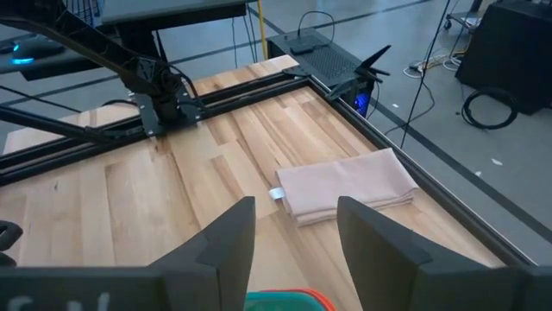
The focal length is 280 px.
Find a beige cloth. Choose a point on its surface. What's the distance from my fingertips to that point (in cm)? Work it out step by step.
Where the fingertips would meet: pixel (301, 204), depth ≈ 10.9 cm
Beige cloth: pixel (368, 177), depth ≈ 52.0 cm
Ahead = object depth - fingertip depth = 52.0 - 10.9 = 41.1 cm
Right of the fingertips ≈ 16.6 cm
Down from the fingertips ≈ 1.9 cm
Distance = √(ahead² + right² + down²) = √(41.1² + 16.6² + 1.9²) = 44.4 cm
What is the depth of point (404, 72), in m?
2.396
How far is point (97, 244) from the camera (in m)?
0.455
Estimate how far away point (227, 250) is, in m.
0.064
